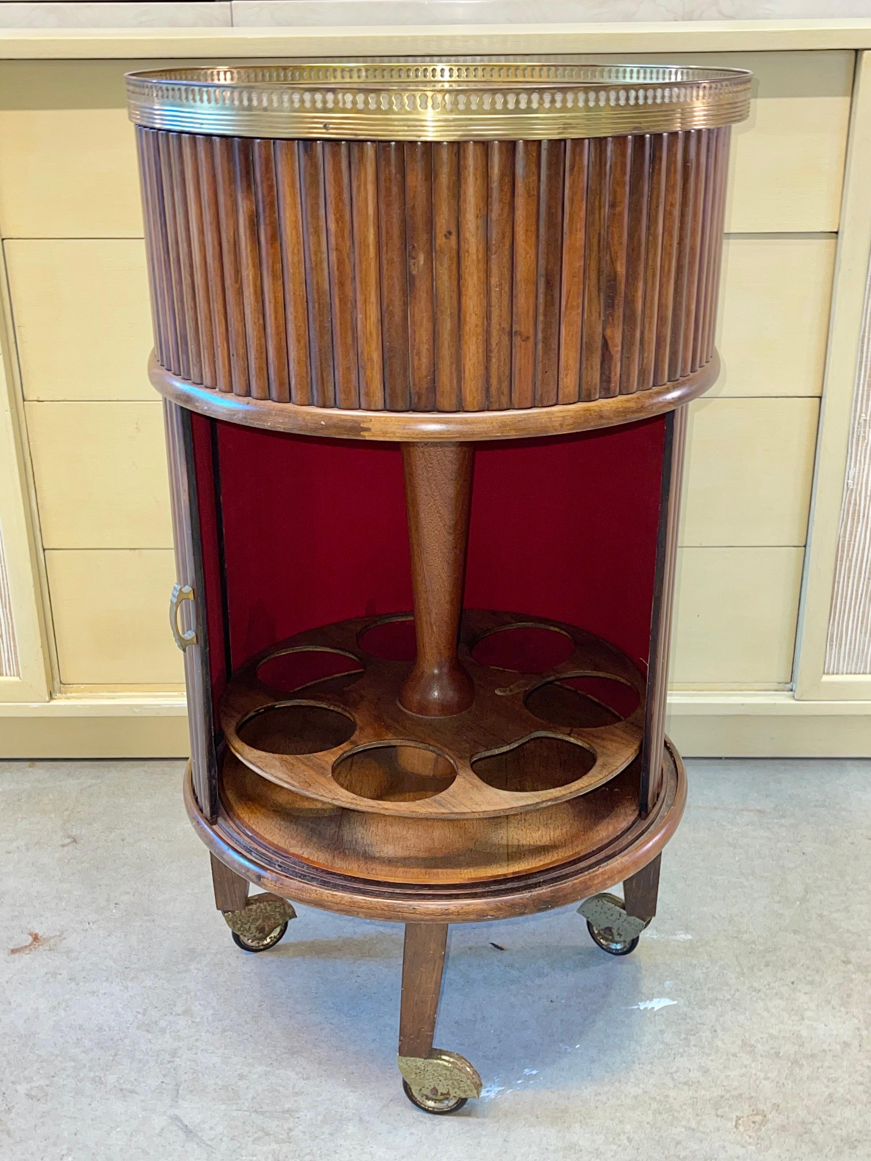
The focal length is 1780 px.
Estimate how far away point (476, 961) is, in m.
1.744
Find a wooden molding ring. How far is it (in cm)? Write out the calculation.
Pixel: (432, 420)
Edges: (167, 397), (715, 379)
Apparent size = sqrt((715 - 167)^2 + (397 - 379)^2) = 548 px
Actual size: about 40.3 cm
Depth = focal length * actual size / apparent size = 1780 * 40.3 / 548 = 130.9 cm
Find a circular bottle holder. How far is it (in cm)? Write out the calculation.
Pixel: (440, 752)
Edges: (221, 724), (642, 714)
Apparent size = sqrt((642 - 221)^2 + (724 - 714)^2) = 421 px
Actual size: about 39.6 cm
Depth = focal length * actual size / apparent size = 1780 * 39.6 / 421 = 167.4 cm
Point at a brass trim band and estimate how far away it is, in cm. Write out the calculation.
Pixel: (437, 101)
Edges: (130, 101), (748, 101)
Apparent size = 748 - 130 = 618 px
Actual size: about 43.3 cm
Depth = focal length * actual size / apparent size = 1780 * 43.3 / 618 = 124.7 cm
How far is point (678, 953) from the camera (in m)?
1.747
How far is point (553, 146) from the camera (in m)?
1.244
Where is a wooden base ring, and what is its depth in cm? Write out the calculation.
Pixel: (443, 895)
Edges: (230, 867), (662, 846)
Apparent size = sqrt((662 - 230)^2 + (867 - 846)^2) = 433 px
Actual size: about 36.5 cm
Depth = focal length * actual size / apparent size = 1780 * 36.5 / 433 = 150.0 cm
